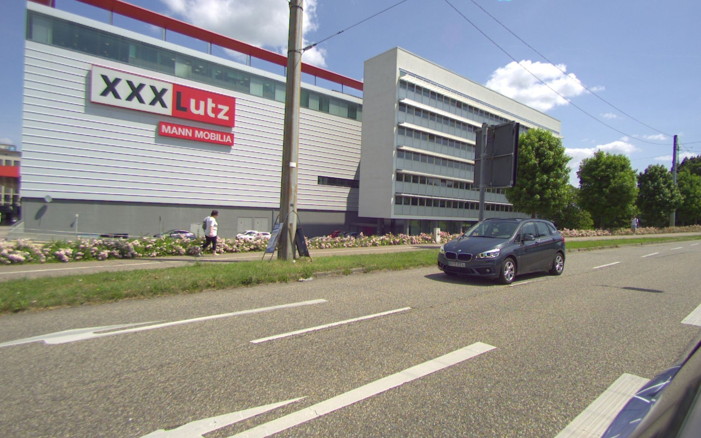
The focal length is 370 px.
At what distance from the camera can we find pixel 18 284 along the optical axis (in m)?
6.51

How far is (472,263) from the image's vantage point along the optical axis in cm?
889

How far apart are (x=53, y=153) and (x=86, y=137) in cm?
379

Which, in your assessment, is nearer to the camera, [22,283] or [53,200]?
[22,283]

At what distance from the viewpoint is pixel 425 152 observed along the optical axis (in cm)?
5841

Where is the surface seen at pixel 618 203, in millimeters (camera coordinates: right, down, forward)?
(24387, -1350, 33721)

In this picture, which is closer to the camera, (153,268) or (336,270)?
(153,268)

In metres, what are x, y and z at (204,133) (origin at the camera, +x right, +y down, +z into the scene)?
(-21.21, -11.91, 53.24)

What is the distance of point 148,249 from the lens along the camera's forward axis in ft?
38.3

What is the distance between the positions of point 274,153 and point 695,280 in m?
56.9

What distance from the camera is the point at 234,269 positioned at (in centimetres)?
870

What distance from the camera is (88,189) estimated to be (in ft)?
148

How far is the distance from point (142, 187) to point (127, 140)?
6.06m

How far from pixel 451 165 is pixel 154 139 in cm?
4589

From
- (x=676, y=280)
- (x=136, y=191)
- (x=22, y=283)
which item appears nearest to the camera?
(x=22, y=283)

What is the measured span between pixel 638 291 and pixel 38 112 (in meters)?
55.6

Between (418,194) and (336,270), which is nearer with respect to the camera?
(336,270)

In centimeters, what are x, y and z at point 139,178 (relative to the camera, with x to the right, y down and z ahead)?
(-2792, -518, 4866)

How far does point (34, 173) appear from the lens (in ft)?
138

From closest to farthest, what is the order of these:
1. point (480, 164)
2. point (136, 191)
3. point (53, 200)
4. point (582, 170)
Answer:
point (480, 164) < point (582, 170) < point (53, 200) < point (136, 191)

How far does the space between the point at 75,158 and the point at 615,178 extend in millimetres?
58335

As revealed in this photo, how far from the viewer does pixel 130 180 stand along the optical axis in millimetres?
48009

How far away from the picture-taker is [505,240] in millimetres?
8911
